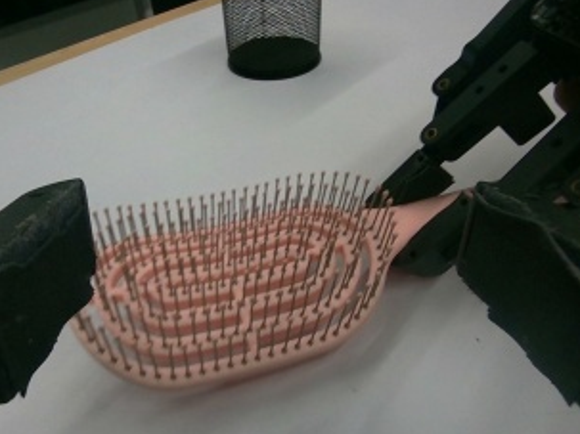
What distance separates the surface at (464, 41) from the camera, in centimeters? 39.7cm, roughly.
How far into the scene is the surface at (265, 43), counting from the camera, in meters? The depth is 0.331m.
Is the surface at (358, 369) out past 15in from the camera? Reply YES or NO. NO
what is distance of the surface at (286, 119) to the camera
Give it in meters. Somewhere near 0.299m.
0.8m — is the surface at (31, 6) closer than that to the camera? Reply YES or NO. NO
